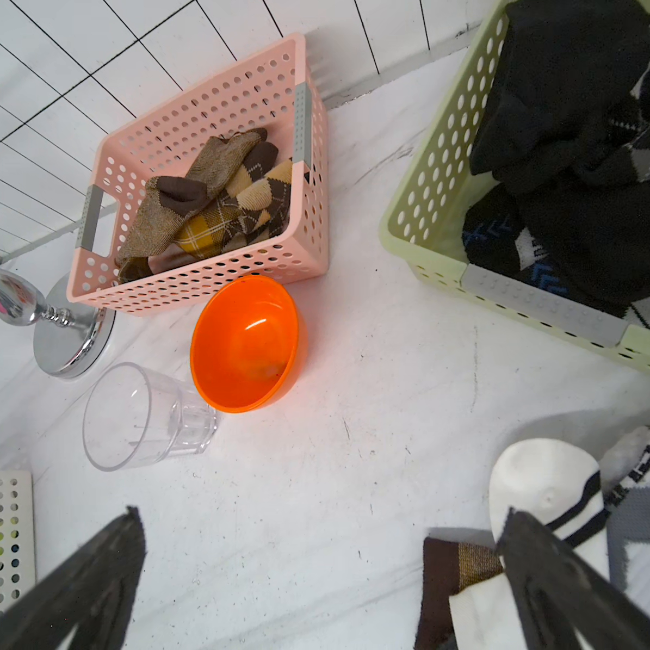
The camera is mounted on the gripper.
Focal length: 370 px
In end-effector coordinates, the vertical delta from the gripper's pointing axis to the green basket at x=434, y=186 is 5 cm up.
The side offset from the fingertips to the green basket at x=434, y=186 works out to 8 cm to the right.
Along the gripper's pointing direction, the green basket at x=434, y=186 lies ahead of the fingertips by 23 cm.
